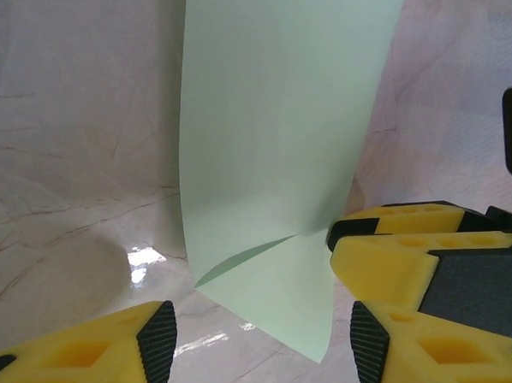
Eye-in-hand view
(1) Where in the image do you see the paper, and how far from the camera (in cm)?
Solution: (273, 130), 11.8 centimetres
